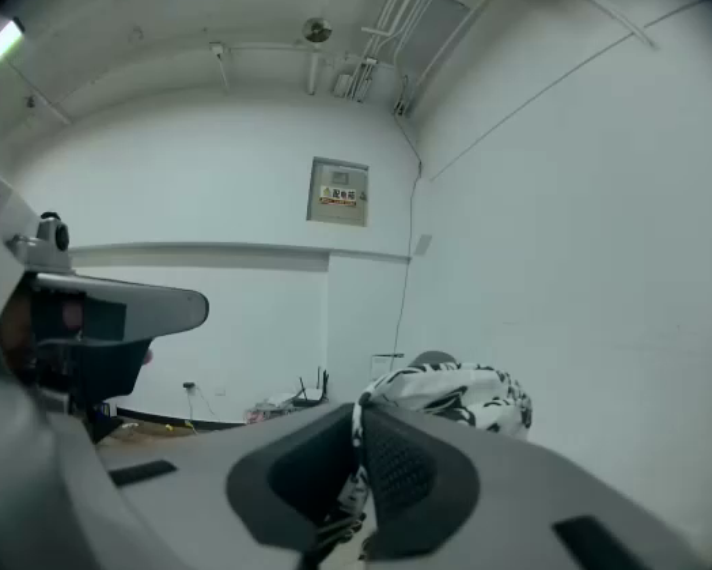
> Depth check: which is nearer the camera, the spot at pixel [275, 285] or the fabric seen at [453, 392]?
The fabric seen at [453, 392]
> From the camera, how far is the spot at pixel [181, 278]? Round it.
Approx. 1.3 m
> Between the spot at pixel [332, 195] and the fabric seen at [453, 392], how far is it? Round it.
Approx. 1.7 m
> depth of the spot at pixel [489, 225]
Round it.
Approx. 1.0 m
